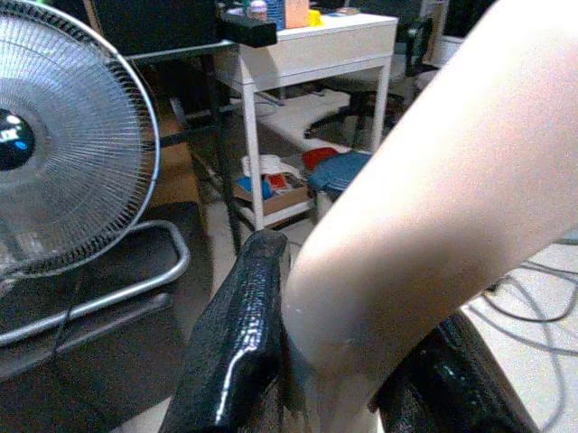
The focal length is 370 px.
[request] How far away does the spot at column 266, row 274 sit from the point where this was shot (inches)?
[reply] Approximately 2.7 inches
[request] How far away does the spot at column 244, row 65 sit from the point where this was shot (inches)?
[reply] Approximately 36.0 inches
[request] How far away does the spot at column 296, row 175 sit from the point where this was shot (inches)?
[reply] Approximately 54.3 inches
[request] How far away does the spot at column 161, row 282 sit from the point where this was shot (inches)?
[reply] Approximately 28.1 inches
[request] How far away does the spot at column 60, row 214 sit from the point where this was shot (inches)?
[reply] Approximately 24.1 inches
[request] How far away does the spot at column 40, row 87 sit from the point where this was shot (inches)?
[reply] Approximately 22.5 inches
